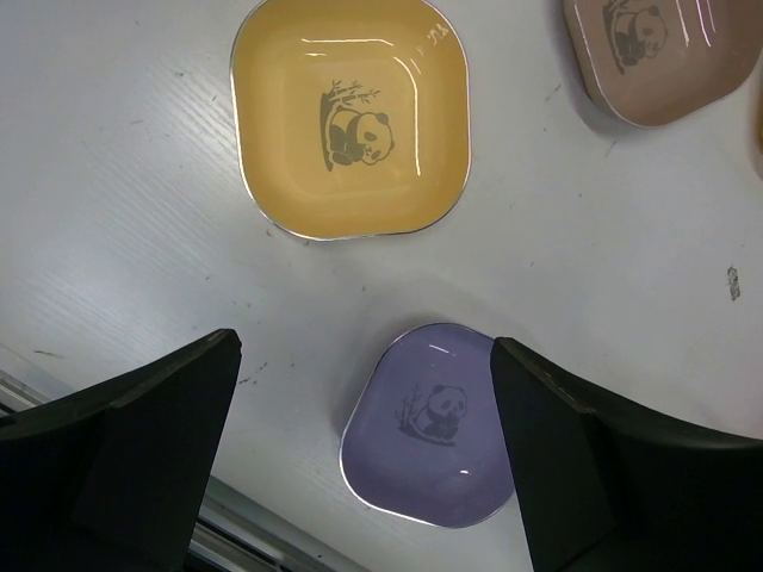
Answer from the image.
If the gripper moved straight forward, would it pass the yellow dish at (351, 88) at a distance of more than 10 millimeters? (Y/N) Y
The brown-pink dish at (658, 58) vs. the lavender dish at (422, 453): which is closer to the gripper fingertips? The lavender dish
